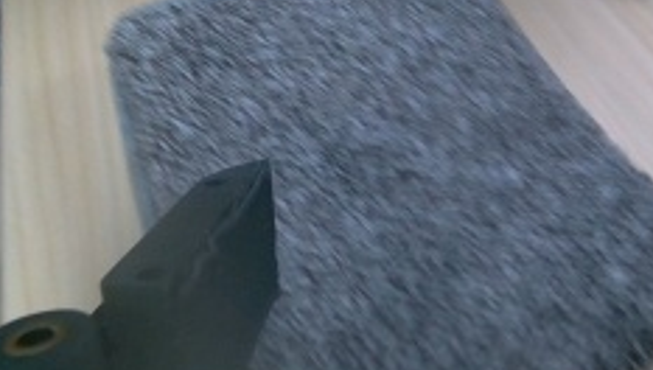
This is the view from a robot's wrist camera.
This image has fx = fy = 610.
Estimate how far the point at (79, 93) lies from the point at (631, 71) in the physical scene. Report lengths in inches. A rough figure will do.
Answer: 7
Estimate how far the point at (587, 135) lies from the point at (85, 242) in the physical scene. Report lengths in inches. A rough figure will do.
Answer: 5
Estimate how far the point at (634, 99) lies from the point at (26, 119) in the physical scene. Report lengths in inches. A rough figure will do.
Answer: 7
